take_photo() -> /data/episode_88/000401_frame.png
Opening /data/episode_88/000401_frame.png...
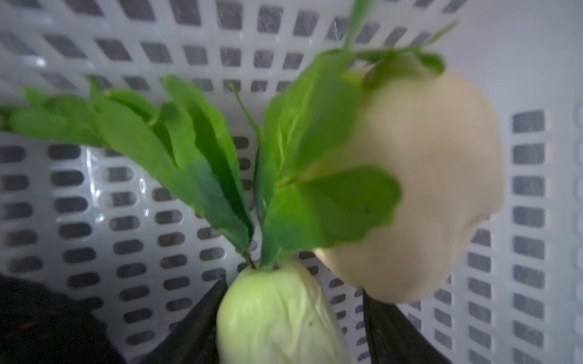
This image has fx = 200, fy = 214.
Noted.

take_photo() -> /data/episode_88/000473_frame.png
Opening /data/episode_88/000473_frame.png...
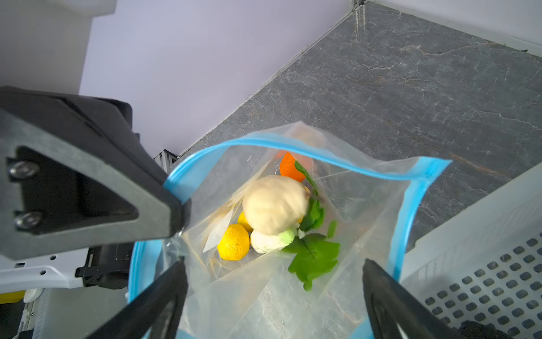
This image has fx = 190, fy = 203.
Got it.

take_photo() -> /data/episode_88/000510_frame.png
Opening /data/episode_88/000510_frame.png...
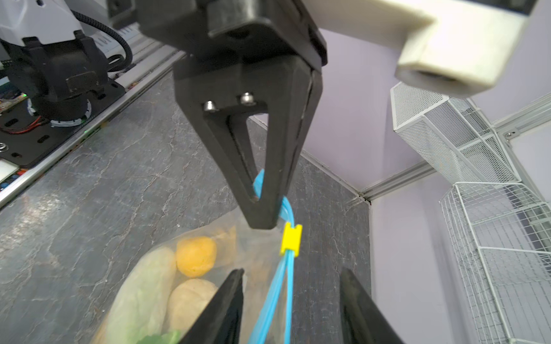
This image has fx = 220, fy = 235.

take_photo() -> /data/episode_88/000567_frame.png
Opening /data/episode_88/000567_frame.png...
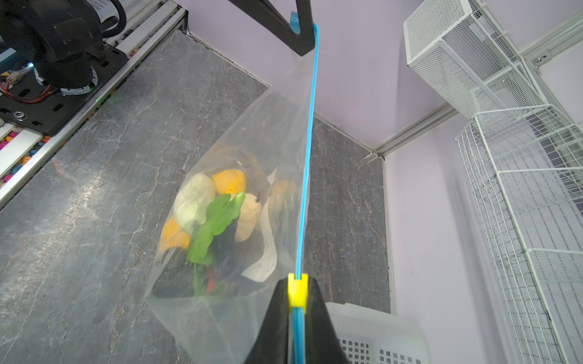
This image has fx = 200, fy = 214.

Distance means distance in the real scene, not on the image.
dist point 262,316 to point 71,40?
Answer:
39.5 centimetres
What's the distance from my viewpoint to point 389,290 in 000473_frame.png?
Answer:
7.4 centimetres
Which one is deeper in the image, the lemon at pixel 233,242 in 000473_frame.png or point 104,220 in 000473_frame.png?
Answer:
the lemon at pixel 233,242 in 000473_frame.png
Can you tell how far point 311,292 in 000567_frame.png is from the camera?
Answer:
8.2 centimetres
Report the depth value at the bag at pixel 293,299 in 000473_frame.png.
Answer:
29.2 centimetres
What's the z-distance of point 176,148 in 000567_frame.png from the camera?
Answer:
39.0 centimetres
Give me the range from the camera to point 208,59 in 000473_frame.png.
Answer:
49.4 centimetres
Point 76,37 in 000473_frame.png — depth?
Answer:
9.7 centimetres
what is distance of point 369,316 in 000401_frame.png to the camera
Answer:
8.6 centimetres
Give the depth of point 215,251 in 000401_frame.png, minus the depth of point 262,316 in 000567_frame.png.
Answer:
-12.4 centimetres
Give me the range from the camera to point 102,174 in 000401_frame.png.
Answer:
8.2 centimetres
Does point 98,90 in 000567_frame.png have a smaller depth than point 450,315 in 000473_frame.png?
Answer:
no
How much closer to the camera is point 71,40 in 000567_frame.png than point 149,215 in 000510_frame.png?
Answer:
12.7 centimetres
